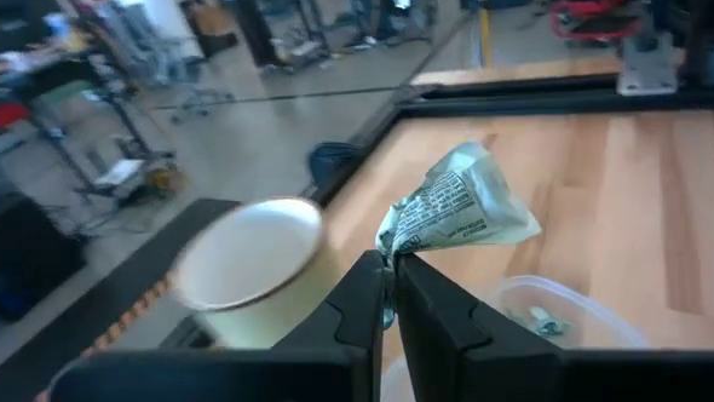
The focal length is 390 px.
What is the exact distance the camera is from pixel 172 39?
414.2 cm

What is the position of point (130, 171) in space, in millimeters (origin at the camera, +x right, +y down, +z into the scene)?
(-1610, -210, 2749)

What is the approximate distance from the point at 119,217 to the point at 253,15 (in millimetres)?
2360

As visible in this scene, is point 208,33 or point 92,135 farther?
point 208,33

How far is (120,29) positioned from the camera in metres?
3.888

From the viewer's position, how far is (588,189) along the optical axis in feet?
1.192

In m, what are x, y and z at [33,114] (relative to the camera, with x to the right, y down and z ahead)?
(-2.261, -0.604, 2.687)

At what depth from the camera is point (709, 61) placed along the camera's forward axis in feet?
1.268

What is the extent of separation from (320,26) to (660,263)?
13.971ft

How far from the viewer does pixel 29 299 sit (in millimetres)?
1962

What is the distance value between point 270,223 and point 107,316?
1.942m

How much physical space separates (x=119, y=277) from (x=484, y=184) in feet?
7.601

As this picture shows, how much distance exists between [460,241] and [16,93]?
3.108m

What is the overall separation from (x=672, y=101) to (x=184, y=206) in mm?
2463

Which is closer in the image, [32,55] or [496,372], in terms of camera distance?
[496,372]

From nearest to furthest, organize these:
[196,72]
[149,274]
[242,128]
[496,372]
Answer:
[496,372]
[149,274]
[242,128]
[196,72]

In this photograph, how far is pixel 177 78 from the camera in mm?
4172

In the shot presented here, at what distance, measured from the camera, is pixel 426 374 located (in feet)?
0.245

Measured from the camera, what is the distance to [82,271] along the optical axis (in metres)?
2.137

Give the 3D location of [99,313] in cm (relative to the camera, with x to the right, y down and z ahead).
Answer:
(-120.0, 52.3, 180.4)

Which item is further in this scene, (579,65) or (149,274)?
(149,274)

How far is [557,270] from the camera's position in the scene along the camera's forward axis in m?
0.301

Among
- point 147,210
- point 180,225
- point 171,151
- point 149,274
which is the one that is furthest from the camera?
point 171,151
